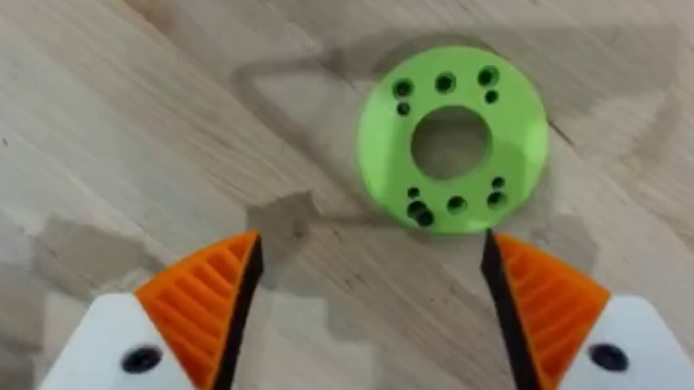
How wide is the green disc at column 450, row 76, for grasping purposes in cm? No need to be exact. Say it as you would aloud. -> Nine centimetres
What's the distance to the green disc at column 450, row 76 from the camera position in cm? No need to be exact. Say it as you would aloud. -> Twenty-three centimetres
